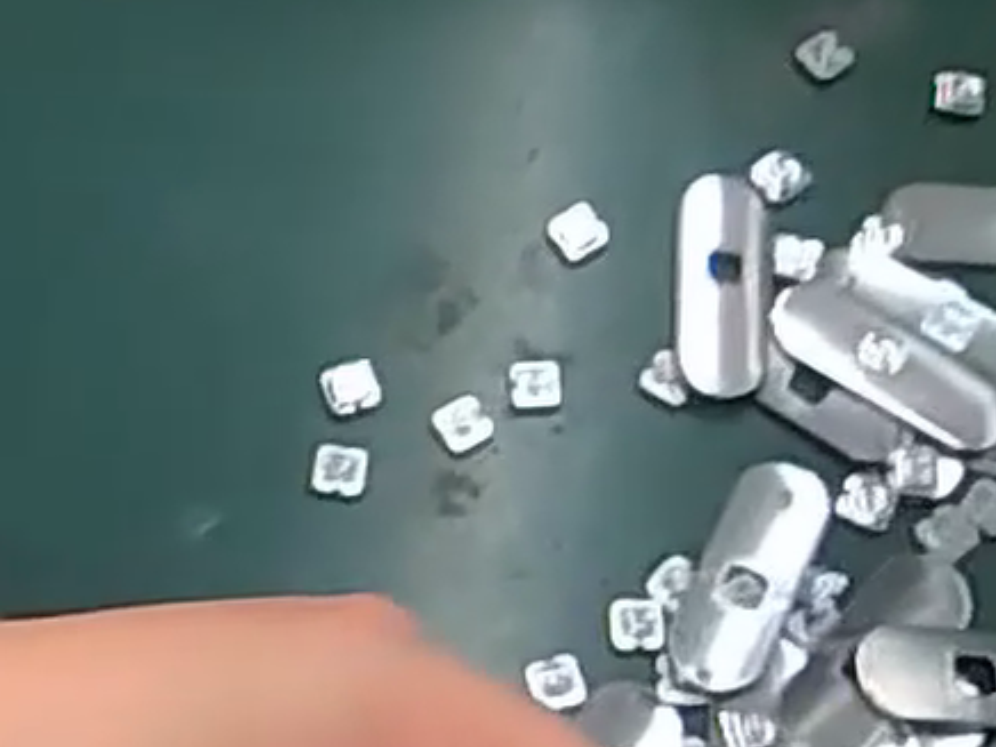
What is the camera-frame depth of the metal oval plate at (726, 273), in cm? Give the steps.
Edge pixels: (725, 173), (718, 401)
Physical span parallel to the image plane ≈ 4.6 cm
Span in pixels = √((725 − 718)² + (401 − 173)²) = 228 px
Focal length ≈ 1680 px
Depth = focal length × physical span / span in pixels = 1680 × 4.6 / 228 = 33.9 cm
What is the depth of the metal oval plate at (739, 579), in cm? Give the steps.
Edge pixels: (798, 465), (694, 693)
Physical span parallel to the image plane ≈ 4.7 cm
Span in pixels = √((798 − 694)² + (693 − 465)²) = 251 px
Depth = focal length × physical span / span in pixels = 1680 × 4.7 / 251 = 31.5 cm
